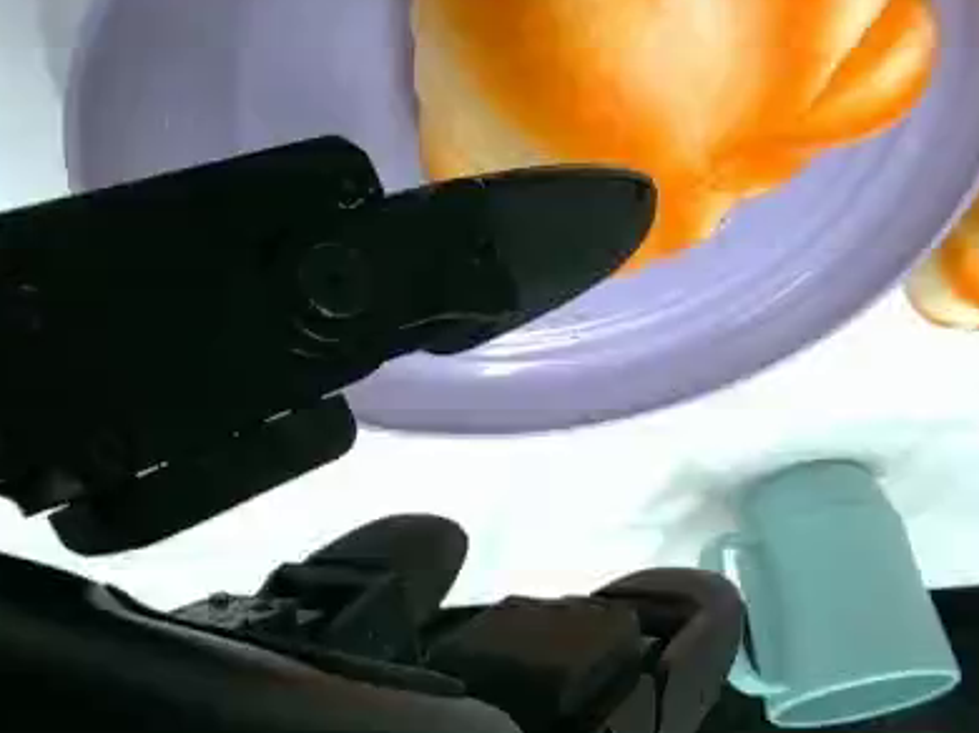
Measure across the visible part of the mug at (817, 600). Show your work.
True span ≈ 11.3 cm
Endpoints: (772, 474), (861, 719)
Span in pixels = sqrt((861 - 772)^2 + (719 - 474)^2) = 261 px
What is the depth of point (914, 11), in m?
0.177
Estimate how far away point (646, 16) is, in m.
0.151
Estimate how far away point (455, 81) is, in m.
0.170
